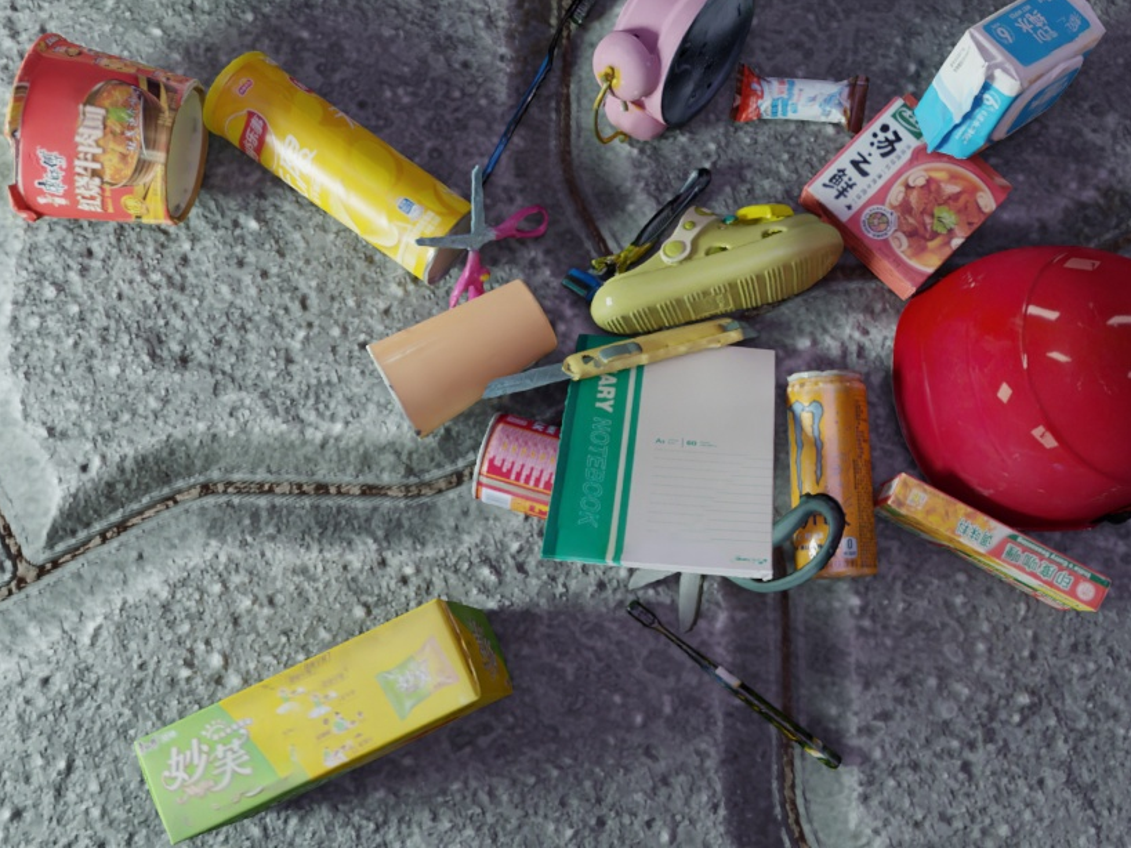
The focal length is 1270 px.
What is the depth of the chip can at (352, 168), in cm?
94.8
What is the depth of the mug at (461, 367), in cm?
92.2
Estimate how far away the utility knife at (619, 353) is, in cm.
92.3
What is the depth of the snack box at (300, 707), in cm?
83.5
